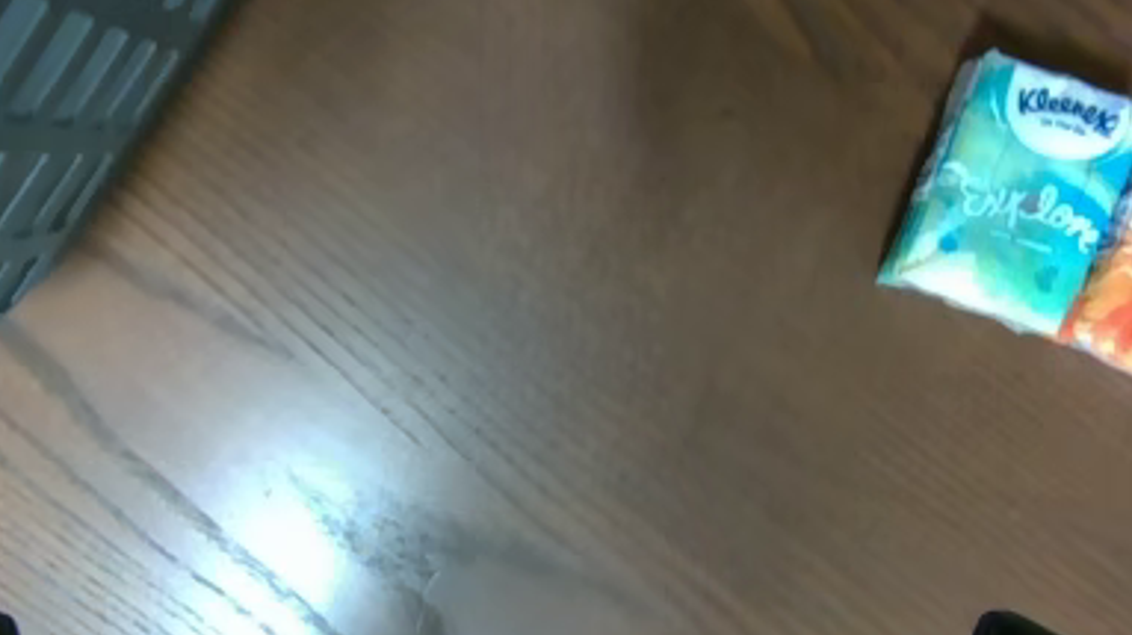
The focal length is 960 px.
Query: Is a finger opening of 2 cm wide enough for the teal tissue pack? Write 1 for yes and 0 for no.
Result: 0
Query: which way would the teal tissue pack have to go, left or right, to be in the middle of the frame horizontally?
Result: left
